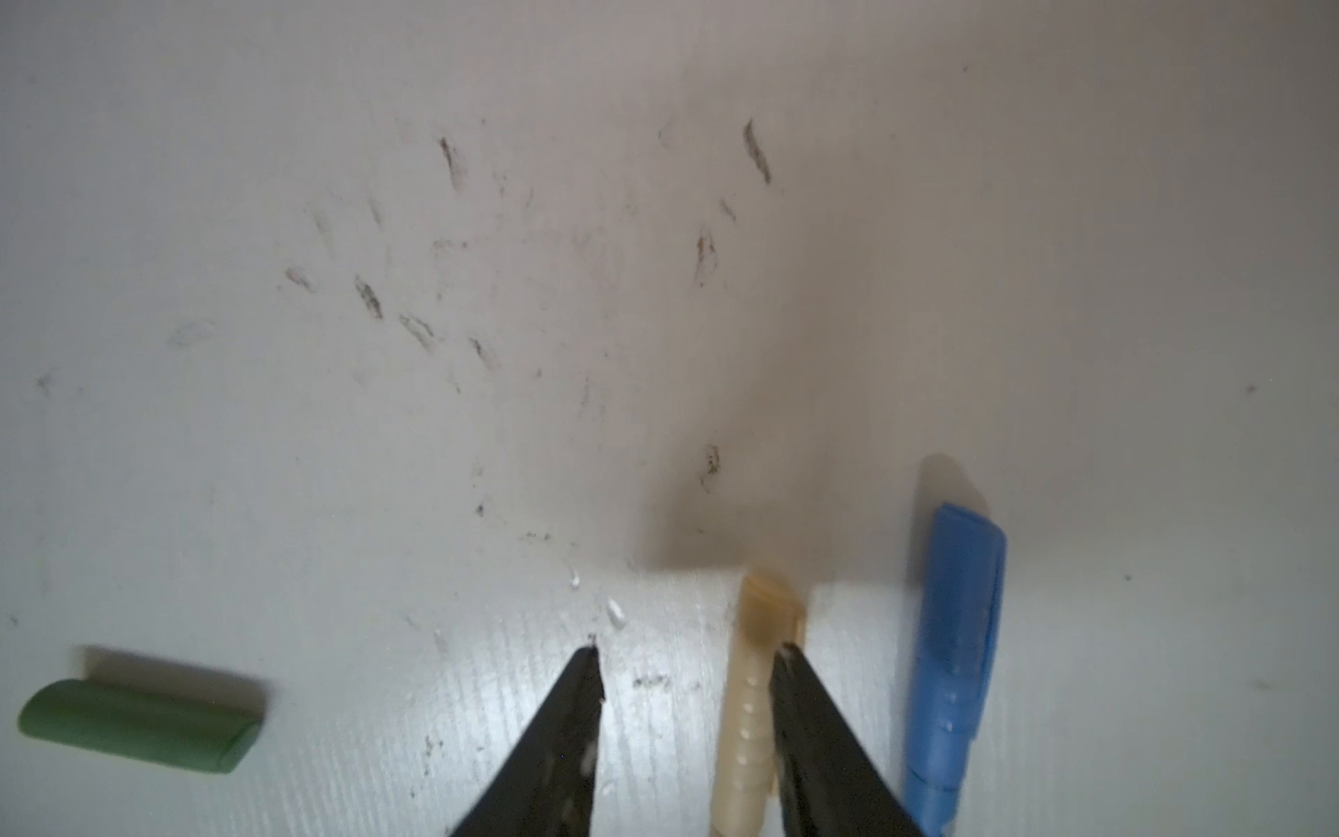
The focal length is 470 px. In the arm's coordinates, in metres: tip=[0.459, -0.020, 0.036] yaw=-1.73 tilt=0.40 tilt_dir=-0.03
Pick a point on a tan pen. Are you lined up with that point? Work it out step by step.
Tan pen: at (747, 724)
Where the gripper would land: (686, 614)
Gap right in the picture ≈ 0.015 m
Gap up in the picture ≈ -0.026 m
Picture right, in the arm's axes = (cos(yaw), sin(yaw)) = (cos(-1.73), sin(-1.73)) = (-0.159, -0.987)
Picture up, in the arm's axes = (-sin(yaw), cos(yaw)) = (0.987, -0.159)
Move = gap right × picture right + gap up × picture up = 0.015 × (-0.159, -0.987) + (-0.026) × (0.987, -0.159) = (-0.028, -0.011) m
Target = tip + move = (0.459, -0.020) + (-0.028, -0.011) = (0.431, -0.031) m
Length of the move = √((-0.028)² + (-0.011)²) = 0.030 m
Lined up (within 0.02 m)? 0.030 ≥ 0.02, so no
